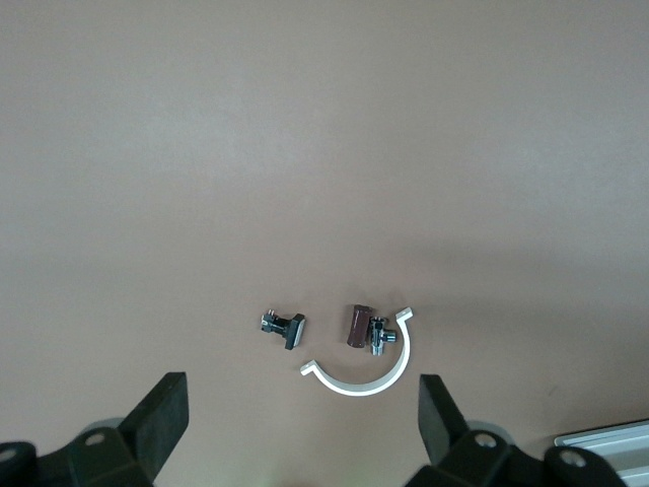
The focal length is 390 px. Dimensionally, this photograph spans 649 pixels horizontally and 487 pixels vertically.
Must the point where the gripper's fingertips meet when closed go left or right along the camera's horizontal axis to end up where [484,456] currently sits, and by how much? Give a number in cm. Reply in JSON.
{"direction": "right", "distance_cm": 5.0}

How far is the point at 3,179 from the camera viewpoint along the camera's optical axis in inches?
24.27

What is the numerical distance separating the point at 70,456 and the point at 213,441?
0.646m

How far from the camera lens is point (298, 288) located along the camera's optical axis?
0.622 meters

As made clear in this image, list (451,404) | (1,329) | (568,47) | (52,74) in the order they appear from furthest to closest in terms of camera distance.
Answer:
(1,329) → (52,74) → (568,47) → (451,404)

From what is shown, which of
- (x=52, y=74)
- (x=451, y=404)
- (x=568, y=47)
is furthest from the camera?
(x=52, y=74)

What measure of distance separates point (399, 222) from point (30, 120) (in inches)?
23.12

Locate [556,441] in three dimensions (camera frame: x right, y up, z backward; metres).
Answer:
(0.371, -0.315, -0.633)

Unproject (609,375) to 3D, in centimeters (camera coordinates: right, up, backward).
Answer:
(44.9, -20.3, -61.9)

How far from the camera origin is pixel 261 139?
58.9 cm

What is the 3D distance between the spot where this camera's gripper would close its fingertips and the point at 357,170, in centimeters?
46.4

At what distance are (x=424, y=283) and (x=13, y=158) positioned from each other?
2.202ft

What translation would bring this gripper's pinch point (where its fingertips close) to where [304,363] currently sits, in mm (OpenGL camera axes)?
(-27, -127, -477)

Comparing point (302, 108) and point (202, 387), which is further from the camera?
point (202, 387)

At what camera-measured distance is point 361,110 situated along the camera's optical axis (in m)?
0.575

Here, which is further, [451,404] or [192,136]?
[192,136]

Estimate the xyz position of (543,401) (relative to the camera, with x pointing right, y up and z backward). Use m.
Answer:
(0.349, -0.248, -0.631)

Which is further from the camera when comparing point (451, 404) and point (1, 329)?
point (1, 329)

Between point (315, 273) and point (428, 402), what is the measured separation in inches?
19.01

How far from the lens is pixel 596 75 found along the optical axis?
0.552 metres

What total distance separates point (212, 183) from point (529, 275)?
50.8cm

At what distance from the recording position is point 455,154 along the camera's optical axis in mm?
579

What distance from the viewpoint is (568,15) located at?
54.2 cm

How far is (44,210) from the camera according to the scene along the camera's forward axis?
62.2cm

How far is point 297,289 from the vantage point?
622 millimetres

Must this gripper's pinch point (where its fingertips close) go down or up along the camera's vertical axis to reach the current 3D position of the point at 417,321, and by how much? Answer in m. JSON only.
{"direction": "down", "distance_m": 0.053}

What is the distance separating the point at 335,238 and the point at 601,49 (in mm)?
461
